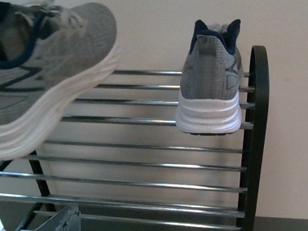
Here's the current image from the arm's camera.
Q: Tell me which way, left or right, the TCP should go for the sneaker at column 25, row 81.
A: The sneaker at column 25, row 81? left.
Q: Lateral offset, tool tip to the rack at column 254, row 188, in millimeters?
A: 90 mm right to line up with the rack at column 254, row 188.
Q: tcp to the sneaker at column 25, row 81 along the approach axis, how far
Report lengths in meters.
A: Close to 0.215 m.
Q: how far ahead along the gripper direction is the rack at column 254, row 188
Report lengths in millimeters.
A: Around 312 mm forward.
